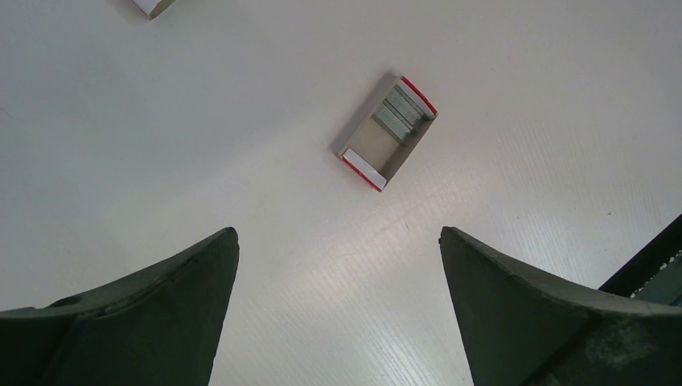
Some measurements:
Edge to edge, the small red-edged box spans 3.9 cm.
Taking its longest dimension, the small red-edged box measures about 6.9 cm.
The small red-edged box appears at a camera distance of 23.6 cm.
